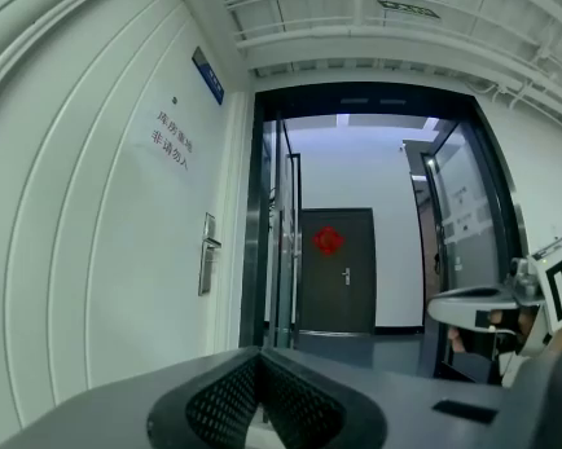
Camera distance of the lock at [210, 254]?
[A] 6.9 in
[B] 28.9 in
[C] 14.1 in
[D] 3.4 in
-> [B] 28.9 in
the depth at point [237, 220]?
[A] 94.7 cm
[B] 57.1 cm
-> [A] 94.7 cm
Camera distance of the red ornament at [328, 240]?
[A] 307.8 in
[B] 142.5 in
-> [B] 142.5 in
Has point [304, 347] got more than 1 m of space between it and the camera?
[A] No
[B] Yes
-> [B] Yes
